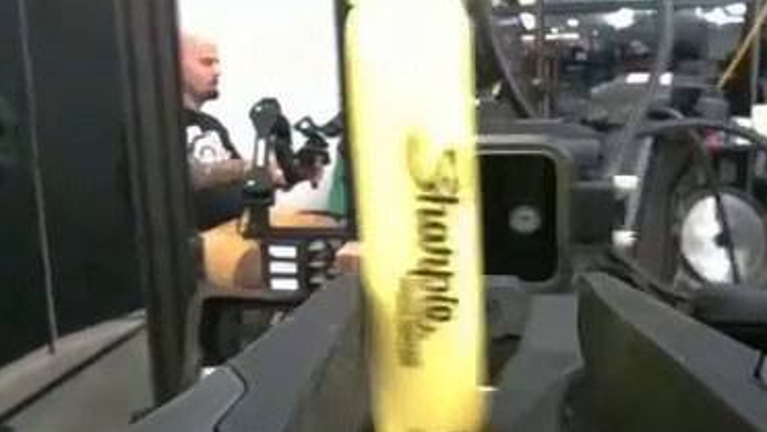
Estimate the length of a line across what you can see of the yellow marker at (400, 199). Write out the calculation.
Real span ≈ 1.6 cm
Edge pixels: (358, 201), (476, 198)
Span in the image = sqrt((476 - 358)^2 + (201 - 198)^2) = 118 px
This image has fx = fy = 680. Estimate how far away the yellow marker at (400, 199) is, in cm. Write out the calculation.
Distance = focal length * real span / span in the image = 680 * 1.6 / 118 = 9.2 cm
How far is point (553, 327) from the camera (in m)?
0.158
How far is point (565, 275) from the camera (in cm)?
20.4
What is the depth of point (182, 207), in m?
0.507
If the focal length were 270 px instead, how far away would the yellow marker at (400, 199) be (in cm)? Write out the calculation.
Distance = focal length * real span / span in the image = 270 * 1.6 / 118 = 3.7 cm
